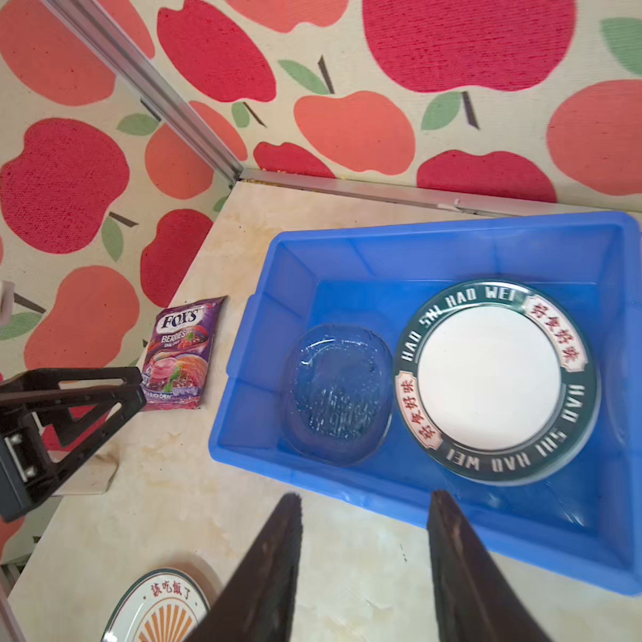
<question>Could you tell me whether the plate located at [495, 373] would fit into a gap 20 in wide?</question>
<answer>yes</answer>
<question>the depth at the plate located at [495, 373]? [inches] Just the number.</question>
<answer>13.6</answer>
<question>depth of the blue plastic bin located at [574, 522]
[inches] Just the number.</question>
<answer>11.7</answer>
